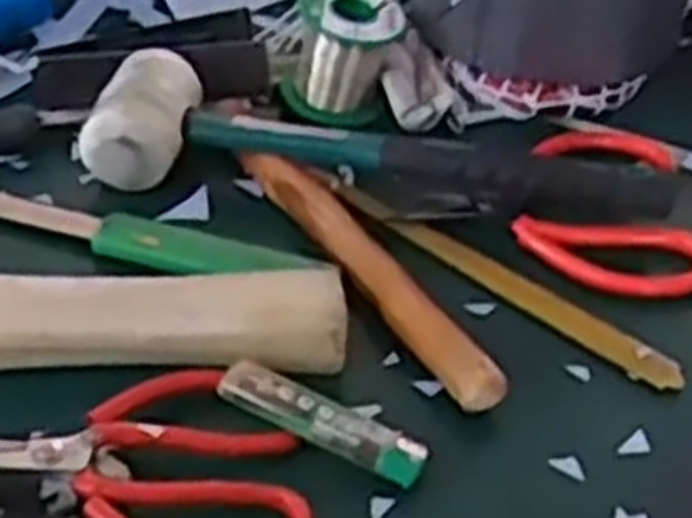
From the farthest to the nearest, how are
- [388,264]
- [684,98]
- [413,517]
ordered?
1. [684,98]
2. [388,264]
3. [413,517]

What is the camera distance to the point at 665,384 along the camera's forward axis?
0.555 meters

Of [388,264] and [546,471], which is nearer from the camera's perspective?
[546,471]

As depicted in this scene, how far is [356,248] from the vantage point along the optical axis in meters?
0.592

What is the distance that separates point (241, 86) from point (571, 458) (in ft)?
0.919

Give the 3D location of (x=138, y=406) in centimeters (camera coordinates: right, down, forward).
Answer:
(-8.2, 5.8, 50.4)

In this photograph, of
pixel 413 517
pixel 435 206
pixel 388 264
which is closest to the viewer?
pixel 413 517

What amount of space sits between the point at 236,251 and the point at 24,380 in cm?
11.9

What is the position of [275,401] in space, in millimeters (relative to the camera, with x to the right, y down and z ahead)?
(-28, 56, 505)

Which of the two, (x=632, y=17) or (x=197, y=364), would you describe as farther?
(x=632, y=17)

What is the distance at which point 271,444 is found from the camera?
49.9 centimetres

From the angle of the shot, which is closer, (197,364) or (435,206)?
(197,364)

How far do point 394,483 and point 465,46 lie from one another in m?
0.277

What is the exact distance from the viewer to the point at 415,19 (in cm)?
72.0

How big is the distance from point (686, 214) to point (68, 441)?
1.037ft

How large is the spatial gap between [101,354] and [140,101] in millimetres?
155

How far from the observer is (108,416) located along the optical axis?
1.638 ft

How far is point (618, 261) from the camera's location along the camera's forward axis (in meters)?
0.627

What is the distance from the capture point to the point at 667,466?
52.8 cm

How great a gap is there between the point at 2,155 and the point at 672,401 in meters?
0.352

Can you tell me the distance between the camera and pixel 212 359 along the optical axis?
526 mm

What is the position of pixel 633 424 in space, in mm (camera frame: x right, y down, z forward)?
(120, 69, 542)

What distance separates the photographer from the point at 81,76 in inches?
26.78
